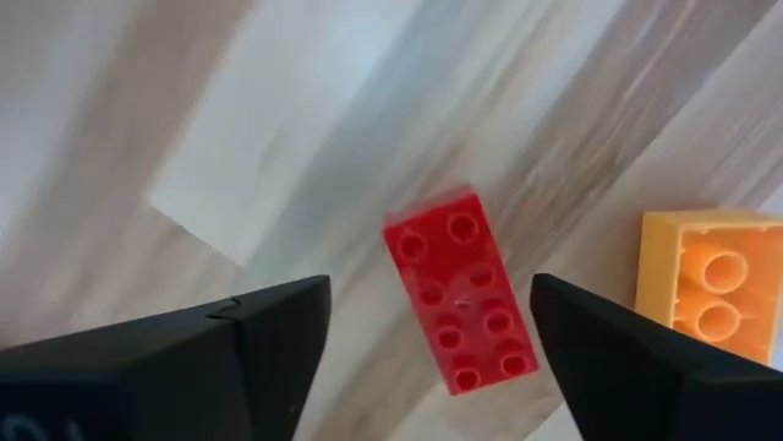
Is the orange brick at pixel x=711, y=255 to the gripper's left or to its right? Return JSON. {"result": "right"}
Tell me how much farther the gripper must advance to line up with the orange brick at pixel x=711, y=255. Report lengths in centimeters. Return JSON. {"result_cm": 0.6}
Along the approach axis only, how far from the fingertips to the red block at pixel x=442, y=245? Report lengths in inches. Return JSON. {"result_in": 0.4}
